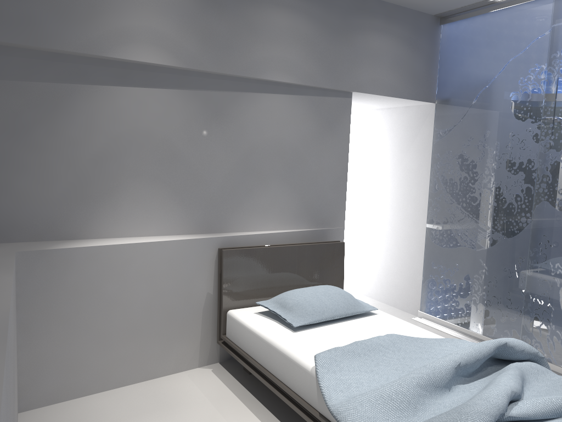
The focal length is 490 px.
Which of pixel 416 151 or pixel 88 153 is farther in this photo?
pixel 416 151

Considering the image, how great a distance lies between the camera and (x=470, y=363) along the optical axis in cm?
225

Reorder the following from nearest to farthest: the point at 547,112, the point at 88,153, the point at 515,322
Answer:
the point at 88,153 → the point at 547,112 → the point at 515,322

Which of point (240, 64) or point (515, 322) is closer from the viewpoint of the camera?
point (240, 64)

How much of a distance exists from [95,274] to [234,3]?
1.96 meters

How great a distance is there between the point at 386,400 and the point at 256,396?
4.00ft

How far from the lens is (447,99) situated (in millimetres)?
4275

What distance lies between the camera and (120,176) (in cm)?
307

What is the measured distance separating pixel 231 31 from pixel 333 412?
2.46 m

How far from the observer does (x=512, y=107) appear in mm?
3737

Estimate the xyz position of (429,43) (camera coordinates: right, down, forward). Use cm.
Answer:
(131, -147, 428)

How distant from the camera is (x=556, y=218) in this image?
344 cm

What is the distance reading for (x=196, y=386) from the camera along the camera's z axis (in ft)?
10.1

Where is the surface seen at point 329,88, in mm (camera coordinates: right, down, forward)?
(375, -947, 3757)

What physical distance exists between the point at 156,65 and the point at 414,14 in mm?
2324

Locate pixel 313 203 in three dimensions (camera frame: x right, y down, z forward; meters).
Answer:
(0.25, -0.06, 3.85)

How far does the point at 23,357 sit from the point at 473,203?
343 cm

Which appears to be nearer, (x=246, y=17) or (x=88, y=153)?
(x=88, y=153)

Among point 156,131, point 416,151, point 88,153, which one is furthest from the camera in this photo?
point 416,151

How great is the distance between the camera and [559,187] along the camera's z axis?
11.2 ft

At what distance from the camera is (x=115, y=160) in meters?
3.05

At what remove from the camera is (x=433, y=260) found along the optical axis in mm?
4437

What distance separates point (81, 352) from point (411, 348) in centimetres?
189
